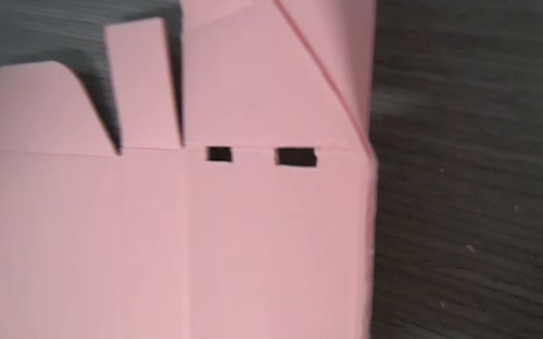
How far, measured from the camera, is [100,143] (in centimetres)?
20.6

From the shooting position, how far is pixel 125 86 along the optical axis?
19.4cm

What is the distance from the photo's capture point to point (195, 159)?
16.3 centimetres

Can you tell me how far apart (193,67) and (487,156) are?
0.100 meters

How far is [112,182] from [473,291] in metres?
0.153

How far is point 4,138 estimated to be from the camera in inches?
10.00

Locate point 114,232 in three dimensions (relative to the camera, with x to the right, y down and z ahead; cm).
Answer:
(-6.5, 2.7, 20.0)

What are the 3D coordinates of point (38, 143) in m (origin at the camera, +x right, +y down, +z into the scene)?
(-0.106, -0.008, 0.235)

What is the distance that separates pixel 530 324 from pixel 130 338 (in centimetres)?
16.5

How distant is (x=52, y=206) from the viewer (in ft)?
0.755

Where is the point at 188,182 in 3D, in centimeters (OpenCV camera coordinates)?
(-2.9, 0.6, 16.7)

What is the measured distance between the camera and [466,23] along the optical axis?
0.125 meters

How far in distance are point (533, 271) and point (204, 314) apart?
0.376 ft

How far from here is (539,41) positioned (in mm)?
113

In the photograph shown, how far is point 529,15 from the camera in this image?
11.5cm

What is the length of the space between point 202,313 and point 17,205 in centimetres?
13.7

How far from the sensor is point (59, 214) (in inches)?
8.92
